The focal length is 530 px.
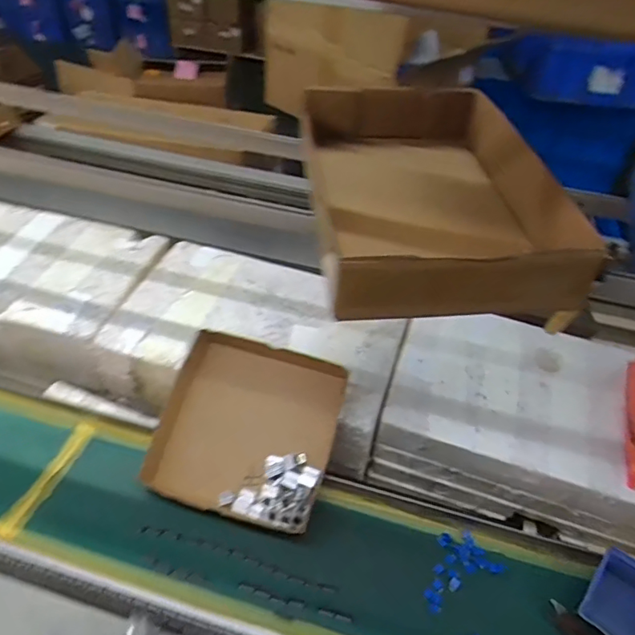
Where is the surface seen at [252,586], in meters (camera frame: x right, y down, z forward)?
(-0.076, 0.316, 0.619)

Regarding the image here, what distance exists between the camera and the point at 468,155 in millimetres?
704

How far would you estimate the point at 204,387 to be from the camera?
767 millimetres

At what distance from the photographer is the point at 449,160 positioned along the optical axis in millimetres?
702

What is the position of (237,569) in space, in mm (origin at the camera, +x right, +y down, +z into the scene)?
(-96, 302, 630)

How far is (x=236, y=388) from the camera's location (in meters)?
0.768

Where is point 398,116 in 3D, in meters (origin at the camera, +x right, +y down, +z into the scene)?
(0.117, -0.292, 0.765)

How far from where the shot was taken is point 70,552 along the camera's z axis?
64.2cm

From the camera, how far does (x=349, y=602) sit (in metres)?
0.609

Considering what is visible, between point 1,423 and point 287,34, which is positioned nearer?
point 1,423

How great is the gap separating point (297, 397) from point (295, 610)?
10.60 inches

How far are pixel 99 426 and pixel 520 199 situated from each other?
0.646 metres

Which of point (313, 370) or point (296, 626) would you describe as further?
point (313, 370)

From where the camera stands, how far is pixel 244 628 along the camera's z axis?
0.592 metres

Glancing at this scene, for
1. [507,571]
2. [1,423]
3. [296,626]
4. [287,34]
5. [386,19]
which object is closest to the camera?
[296,626]

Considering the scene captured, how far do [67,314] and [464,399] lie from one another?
65.0 centimetres

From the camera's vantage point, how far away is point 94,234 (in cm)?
102.7

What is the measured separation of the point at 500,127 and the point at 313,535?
562 millimetres

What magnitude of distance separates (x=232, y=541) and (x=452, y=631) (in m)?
0.277

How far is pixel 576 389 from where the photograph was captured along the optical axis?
0.808m

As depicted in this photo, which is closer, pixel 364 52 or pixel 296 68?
pixel 364 52

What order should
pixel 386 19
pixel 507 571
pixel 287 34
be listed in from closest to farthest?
pixel 507 571 → pixel 386 19 → pixel 287 34

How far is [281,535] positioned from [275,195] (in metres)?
0.922
